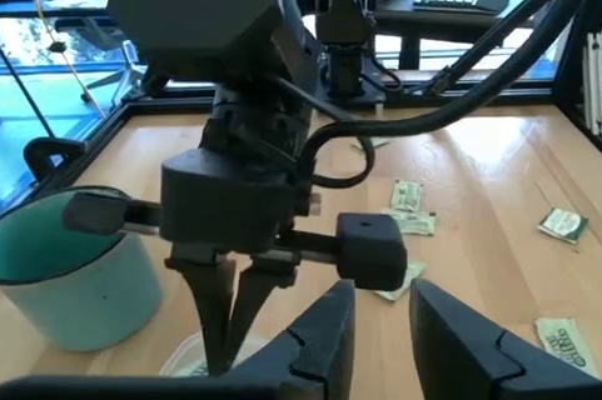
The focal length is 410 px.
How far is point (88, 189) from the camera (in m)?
0.352
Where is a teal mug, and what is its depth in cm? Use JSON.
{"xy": [76, 279], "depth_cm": 27.9}
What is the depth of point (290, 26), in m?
0.179
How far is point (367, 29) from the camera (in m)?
0.588
